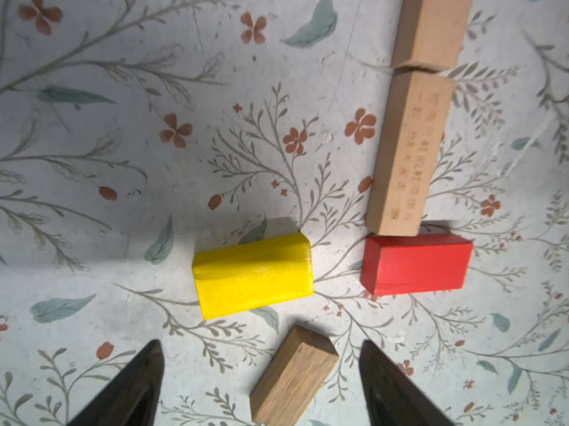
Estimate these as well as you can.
Prompt: What depth does the camera see pixel x=162, y=133 at?
[a] 20 cm [b] 11 cm
Response: [b]

Prompt: I want to know how far pixel x=376, y=38 is from the camera.
[a] 12 cm [b] 21 cm
Response: [a]

Prompt: Can you tell how far pixel x=410, y=75 is from the camera?
[a] 56 cm [b] 12 cm [c] 26 cm
Response: [b]

Prompt: What's the z-distance of pixel x=287, y=122 from the camera?
[a] 12 cm [b] 25 cm
Response: [a]

